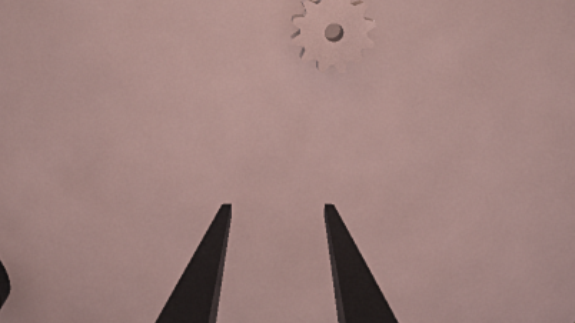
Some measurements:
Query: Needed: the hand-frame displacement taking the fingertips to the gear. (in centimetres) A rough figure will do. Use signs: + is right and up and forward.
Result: (+3, +5, +6)
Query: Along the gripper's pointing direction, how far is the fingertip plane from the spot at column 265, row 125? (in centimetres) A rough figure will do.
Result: 7
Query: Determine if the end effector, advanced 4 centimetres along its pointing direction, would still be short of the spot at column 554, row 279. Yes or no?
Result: Yes
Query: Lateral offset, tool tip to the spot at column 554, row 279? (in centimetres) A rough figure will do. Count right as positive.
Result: +23
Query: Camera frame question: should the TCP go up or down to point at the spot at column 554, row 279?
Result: down
